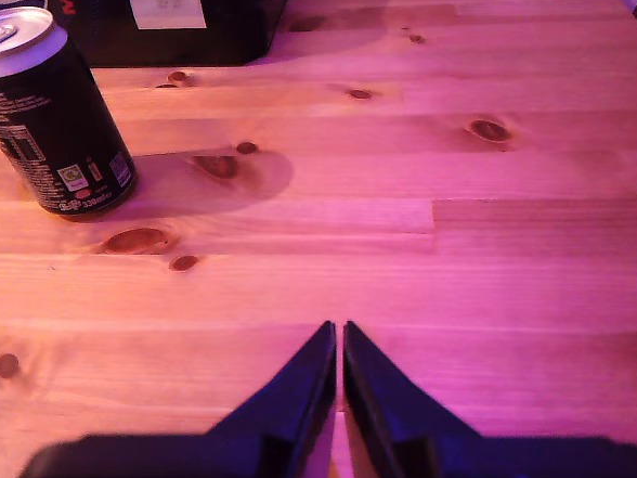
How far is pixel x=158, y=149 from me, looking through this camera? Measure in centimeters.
In this image, the depth of pixel x=158, y=149 is roughly 33.5 cm.
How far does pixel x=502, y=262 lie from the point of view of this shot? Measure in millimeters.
The depth of pixel x=502, y=262 is 261 mm.
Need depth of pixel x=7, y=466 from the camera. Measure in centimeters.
Measured from the camera, pixel x=7, y=466 is 21.3 cm away.
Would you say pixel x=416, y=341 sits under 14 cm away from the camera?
No.
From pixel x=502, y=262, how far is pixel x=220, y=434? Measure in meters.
Going straight from pixel x=502, y=262 to pixel x=220, y=434 covers 0.217 m.
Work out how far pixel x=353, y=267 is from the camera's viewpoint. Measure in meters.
Along the camera's viewing axis, pixel x=353, y=267 is 0.266 m out.
